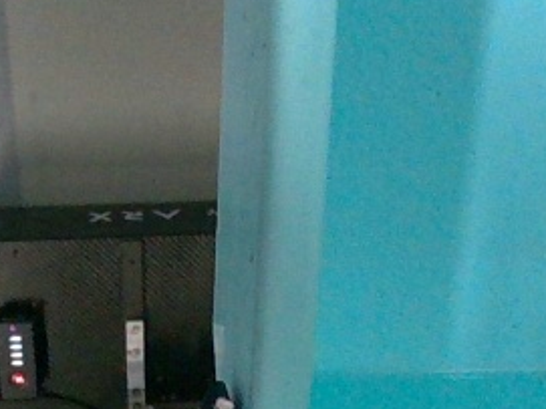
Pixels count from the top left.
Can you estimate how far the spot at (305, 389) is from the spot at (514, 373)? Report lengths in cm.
13.3 centimeters
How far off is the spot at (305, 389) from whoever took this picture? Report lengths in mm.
68 millimeters
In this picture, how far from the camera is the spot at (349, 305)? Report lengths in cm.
17.6 centimeters
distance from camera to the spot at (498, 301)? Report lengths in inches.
7.2 inches
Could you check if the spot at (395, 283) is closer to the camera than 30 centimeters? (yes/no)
yes
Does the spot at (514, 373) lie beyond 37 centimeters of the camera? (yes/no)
no
